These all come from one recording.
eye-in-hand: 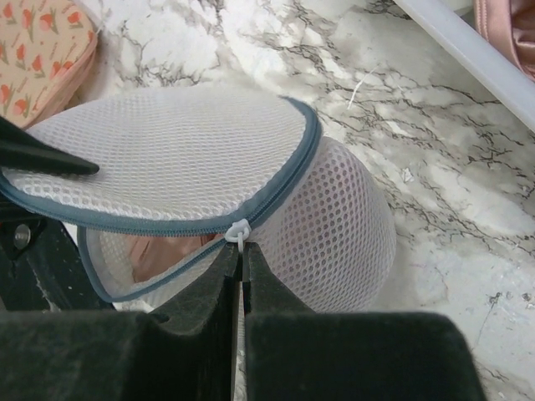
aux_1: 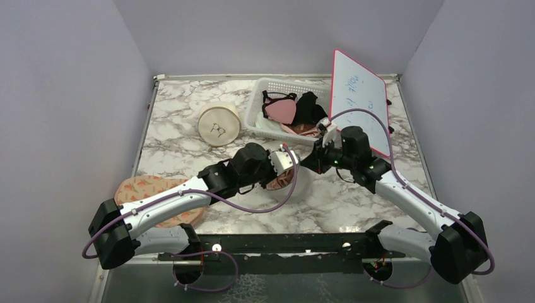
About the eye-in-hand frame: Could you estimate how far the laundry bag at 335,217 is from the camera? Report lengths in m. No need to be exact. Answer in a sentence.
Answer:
Relative to the camera, the laundry bag at 335,217 sits at a depth of 0.18 meters.
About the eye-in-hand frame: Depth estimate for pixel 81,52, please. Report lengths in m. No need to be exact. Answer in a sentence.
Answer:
The camera sees pixel 81,52 at a depth of 0.39 meters.
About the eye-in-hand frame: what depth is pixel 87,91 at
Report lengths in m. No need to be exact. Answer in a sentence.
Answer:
Pixel 87,91 is at a depth of 0.43 meters.
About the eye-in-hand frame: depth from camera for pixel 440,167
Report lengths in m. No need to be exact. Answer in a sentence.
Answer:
Relative to the camera, pixel 440,167 sits at a depth of 0.26 meters.
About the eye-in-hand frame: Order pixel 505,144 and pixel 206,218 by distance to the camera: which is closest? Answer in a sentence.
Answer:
Checking pixel 505,144 against pixel 206,218, the one with less depth is pixel 206,218.
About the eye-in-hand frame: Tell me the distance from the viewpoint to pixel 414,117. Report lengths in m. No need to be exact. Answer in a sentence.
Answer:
The camera sees pixel 414,117 at a depth of 0.27 meters.
